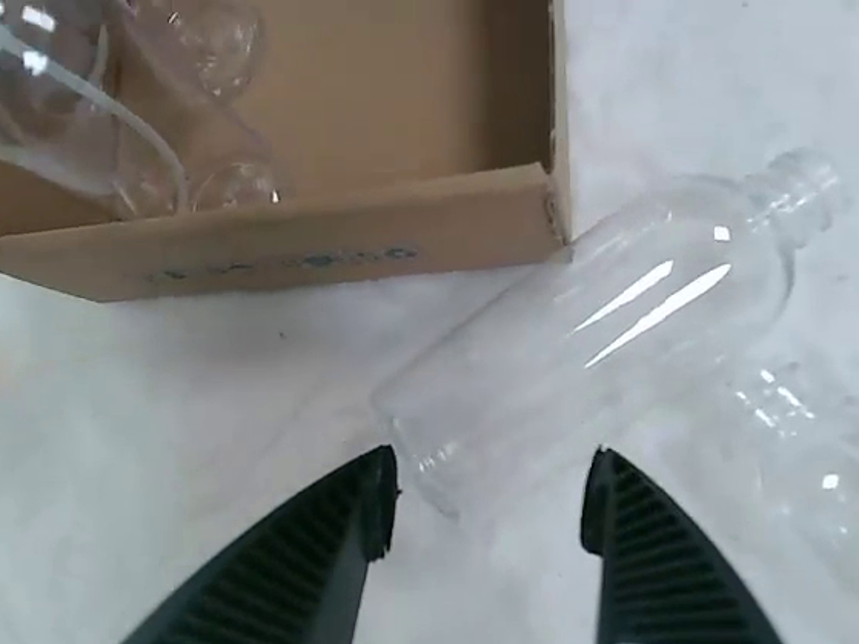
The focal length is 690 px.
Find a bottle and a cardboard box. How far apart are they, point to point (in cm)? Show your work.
Bottle: pixel (681, 277), depth ≈ 18.2 cm
Cardboard box: pixel (411, 116), depth ≈ 21.3 cm
Difference across the image ≈ 8.8 cm
Depth difference = 21.3 − 18.2 = 3.1 cm
Straight-line distance = √(difference across the image² + depth difference²) = √(8.8² + 3.1²) = 9.3 cm
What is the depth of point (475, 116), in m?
0.206
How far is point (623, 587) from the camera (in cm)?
9.5
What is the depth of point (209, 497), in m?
0.217
